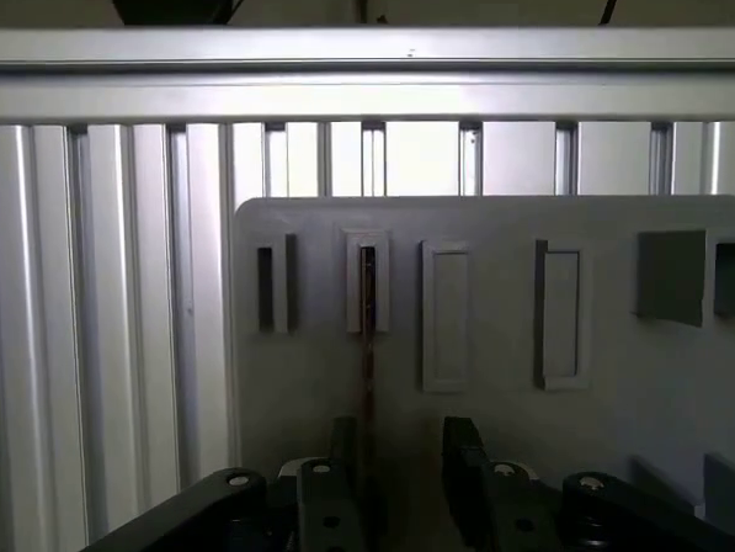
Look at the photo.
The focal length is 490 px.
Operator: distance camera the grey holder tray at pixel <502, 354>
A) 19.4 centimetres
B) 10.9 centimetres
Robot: A)
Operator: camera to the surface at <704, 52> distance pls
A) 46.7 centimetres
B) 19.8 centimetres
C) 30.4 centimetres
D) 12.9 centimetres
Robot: B)
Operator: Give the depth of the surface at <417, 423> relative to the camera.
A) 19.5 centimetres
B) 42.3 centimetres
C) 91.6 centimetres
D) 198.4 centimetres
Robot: A)
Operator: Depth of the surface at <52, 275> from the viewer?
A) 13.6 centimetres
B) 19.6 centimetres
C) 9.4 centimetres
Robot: B)
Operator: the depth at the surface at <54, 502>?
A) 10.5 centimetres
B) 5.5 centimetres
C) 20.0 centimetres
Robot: C)
